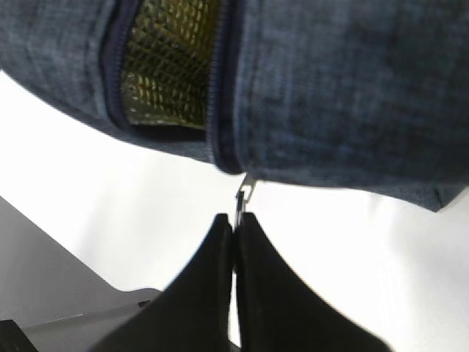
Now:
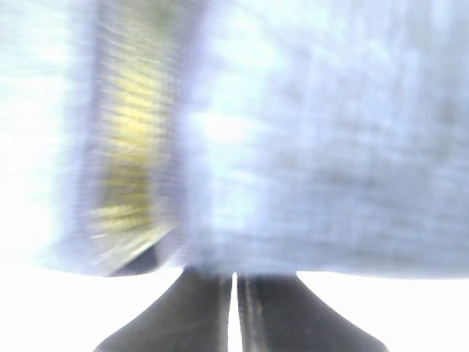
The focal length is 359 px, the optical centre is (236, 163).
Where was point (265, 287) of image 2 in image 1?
on the gripper
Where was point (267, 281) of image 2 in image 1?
on the gripper
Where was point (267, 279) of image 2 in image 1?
on the gripper
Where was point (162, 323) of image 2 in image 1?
on the gripper
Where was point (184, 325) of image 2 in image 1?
on the gripper
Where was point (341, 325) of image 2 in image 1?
on the gripper
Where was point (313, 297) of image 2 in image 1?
on the gripper
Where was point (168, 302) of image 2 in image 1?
on the gripper
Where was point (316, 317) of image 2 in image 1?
on the gripper
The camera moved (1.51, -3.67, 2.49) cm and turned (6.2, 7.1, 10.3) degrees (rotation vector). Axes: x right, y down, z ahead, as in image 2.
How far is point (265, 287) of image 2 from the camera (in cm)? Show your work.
Same point in image 1: it moves with the camera, so can't triangulate
Depth by eye ≈ 7.6 cm
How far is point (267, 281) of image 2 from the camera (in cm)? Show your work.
Same point in image 1: it moves with the camera, so can't triangulate
Depth by eye ≈ 7.9 cm
